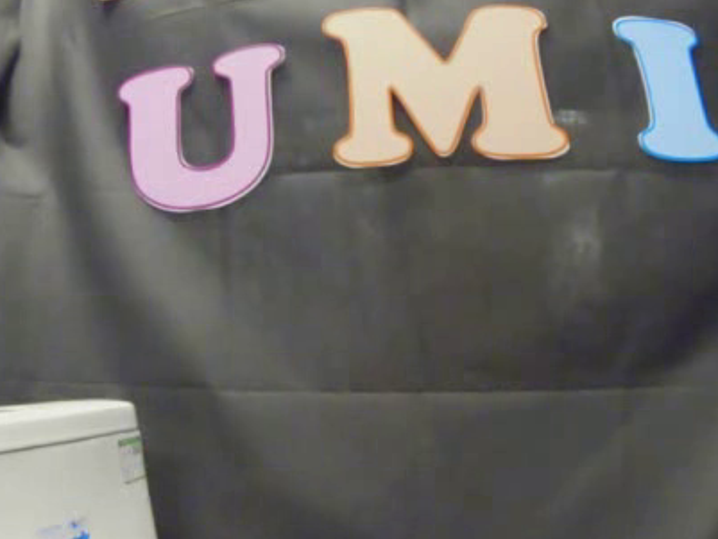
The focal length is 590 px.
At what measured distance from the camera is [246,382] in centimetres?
84.7

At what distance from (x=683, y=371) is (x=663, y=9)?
698mm

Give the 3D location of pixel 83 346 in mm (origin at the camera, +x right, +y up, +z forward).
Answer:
(-454, -131, 884)

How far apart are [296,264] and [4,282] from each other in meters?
0.528

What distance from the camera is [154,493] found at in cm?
82.3

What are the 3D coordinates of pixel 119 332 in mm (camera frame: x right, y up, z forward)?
(-387, -105, 886)

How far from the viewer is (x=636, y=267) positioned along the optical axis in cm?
78.6

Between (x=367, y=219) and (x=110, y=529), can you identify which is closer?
(x=110, y=529)

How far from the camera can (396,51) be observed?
0.841 metres

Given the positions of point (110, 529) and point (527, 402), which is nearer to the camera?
point (110, 529)

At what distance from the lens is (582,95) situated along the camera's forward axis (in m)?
0.817

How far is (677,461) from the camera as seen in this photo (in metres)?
0.750

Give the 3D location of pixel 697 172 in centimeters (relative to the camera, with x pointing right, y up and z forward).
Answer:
(51.1, 19.1, 78.6)

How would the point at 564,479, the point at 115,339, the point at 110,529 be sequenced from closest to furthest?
the point at 110,529
the point at 564,479
the point at 115,339

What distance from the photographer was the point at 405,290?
840 mm

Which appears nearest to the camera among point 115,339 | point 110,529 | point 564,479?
point 110,529

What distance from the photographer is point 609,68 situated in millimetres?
818

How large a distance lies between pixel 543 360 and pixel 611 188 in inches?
12.12

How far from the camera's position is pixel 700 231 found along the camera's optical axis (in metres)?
0.777

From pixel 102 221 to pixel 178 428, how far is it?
414mm

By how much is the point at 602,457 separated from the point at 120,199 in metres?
0.893

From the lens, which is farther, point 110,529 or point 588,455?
point 588,455

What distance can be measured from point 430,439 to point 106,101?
0.854 meters
